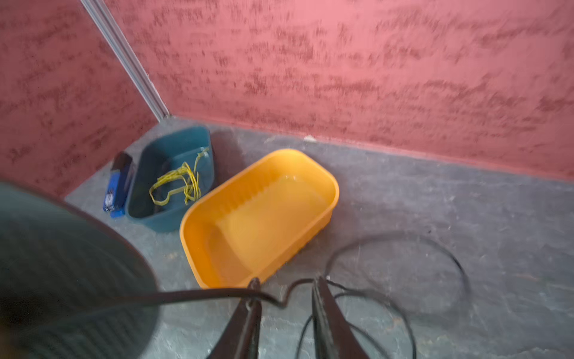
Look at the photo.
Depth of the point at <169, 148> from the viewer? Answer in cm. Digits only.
51.8
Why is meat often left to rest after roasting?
Resting helps the meat hold on to its juices when it is cut.
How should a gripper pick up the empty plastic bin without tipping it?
Grip the rim firmly and lift level.
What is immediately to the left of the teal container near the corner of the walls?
It is a small blue and black object standing beside the container.
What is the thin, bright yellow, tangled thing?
It is a piece of yellow cord or cable.
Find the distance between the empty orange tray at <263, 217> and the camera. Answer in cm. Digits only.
37.9
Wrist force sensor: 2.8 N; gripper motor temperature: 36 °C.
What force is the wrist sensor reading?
The wrist force sensor reads 2.8 N.
